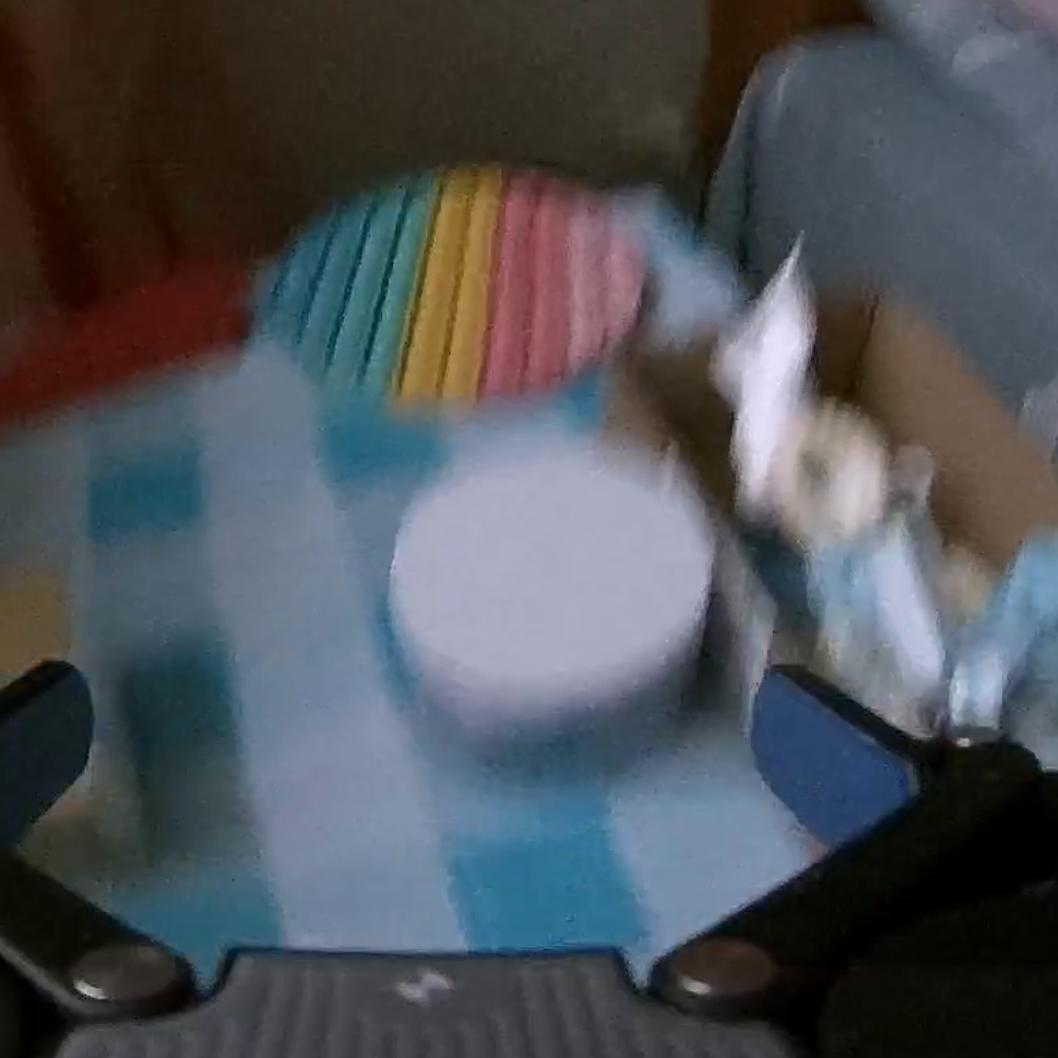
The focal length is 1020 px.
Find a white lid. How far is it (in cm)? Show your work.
Position in the image: (552, 576)
Opposite edges: (395, 619), (712, 549)
Apparent size = √((712 - 395)² + (619 - 549)²) = 325 px
Actual size ≈ 10.2 cm
Depth = focal length × actual size / apparent size = 1020 × 10.2 / 325 = 32.0 cm
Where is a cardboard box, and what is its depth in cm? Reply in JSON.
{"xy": [998, 490], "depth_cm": 35.1}
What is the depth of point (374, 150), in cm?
128.2
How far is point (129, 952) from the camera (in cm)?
6.3
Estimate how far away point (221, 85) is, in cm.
117.8
